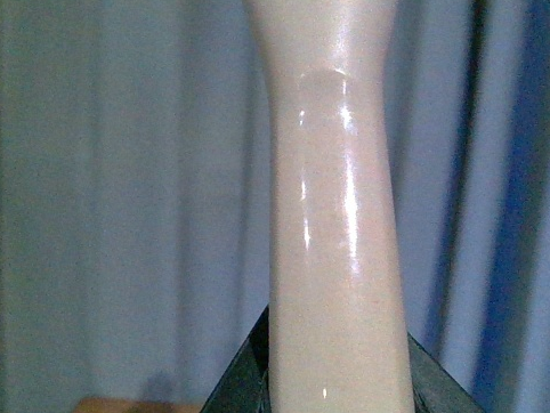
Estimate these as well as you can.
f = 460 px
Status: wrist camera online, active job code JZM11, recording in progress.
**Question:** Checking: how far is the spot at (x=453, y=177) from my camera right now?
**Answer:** 59.1 cm

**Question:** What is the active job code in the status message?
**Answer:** JZM11

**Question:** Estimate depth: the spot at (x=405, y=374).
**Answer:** 7.4 cm

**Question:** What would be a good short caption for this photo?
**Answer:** Glossy beige handle-like object up close

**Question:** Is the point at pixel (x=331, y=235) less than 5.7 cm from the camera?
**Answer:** no

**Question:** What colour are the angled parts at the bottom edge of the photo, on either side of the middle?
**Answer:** They are black.

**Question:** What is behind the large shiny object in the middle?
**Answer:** A hanging curtain is behind it.

